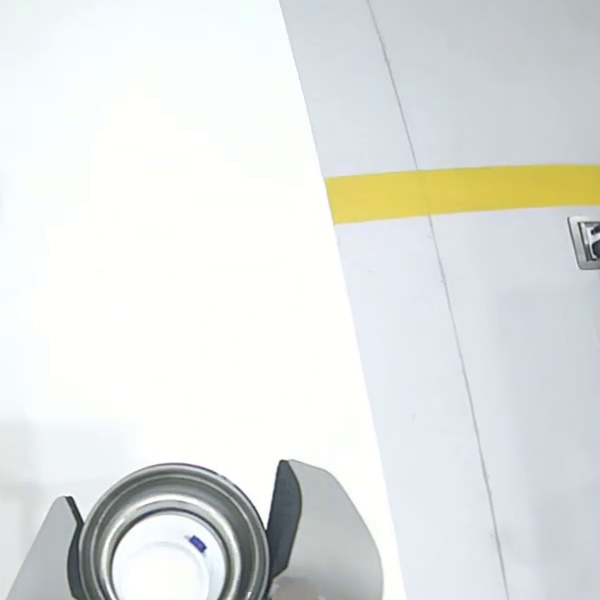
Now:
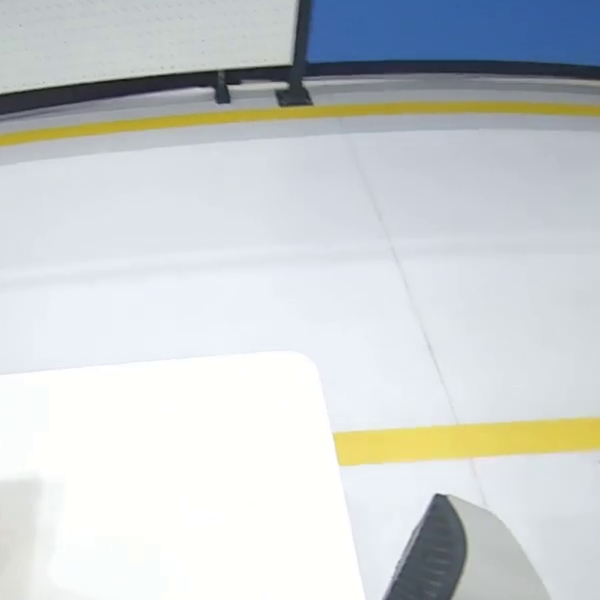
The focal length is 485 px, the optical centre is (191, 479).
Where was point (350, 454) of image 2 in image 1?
hidden
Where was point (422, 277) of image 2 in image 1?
out of view
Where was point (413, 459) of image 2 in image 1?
[363, 224]
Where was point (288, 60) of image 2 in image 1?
out of view
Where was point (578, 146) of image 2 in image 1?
out of view
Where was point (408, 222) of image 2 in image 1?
out of view
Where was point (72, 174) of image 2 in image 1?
out of view
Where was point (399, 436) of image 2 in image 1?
[348, 192]
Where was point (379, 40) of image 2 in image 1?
out of view
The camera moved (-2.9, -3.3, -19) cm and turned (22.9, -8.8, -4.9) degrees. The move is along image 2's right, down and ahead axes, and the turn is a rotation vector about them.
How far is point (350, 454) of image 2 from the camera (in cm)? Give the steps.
Same point in image 1: hidden, so can't triangulate
Depth ≈ 114.4 cm
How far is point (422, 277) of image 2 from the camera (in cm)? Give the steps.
Same point in image 1: out of view, so can't triangulate
Depth ≈ 141.6 cm
